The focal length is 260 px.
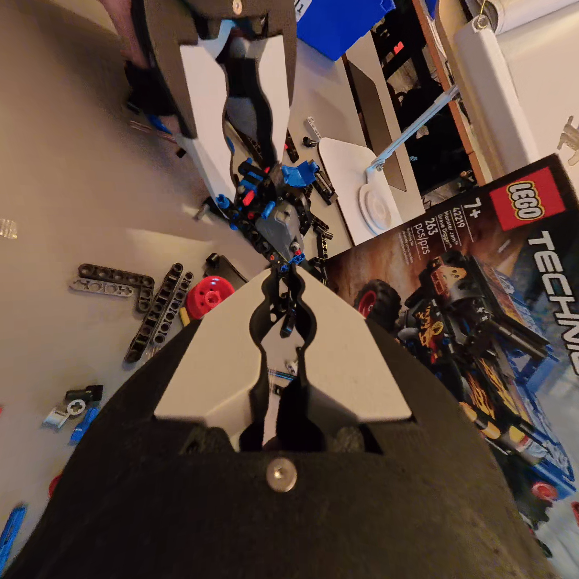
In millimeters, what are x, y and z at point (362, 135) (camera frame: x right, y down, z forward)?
(125, -263, 455)

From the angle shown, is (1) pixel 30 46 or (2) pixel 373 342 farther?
(1) pixel 30 46

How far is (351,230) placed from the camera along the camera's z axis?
0.346 meters

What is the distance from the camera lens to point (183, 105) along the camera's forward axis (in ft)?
0.467

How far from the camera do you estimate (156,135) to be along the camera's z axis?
207mm

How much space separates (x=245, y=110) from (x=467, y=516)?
24.1 cm

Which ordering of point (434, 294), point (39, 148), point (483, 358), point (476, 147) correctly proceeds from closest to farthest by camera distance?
point (39, 148) → point (483, 358) → point (434, 294) → point (476, 147)

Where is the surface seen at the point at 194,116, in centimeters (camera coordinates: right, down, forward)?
(-5.4, -9.8, 14.8)

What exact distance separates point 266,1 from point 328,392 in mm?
203

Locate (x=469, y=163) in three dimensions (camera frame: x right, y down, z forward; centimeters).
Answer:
(107.4, -75.0, 159.4)

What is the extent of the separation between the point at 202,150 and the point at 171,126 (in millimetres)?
47

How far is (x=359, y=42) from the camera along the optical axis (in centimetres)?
56.4

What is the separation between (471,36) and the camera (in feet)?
0.803

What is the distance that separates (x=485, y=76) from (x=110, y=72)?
0.318 meters

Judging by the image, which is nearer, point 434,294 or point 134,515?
point 134,515

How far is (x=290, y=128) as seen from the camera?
32.5 centimetres

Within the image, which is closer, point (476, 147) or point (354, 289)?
point (354, 289)

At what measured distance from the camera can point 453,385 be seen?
0.664 ft

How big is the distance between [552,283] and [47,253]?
11.72 inches

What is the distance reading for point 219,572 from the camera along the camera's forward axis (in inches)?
1.48

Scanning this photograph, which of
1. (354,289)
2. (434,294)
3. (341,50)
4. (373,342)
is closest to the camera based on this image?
(373,342)

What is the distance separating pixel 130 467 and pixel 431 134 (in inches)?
81.24

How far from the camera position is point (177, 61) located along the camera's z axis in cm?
13.2
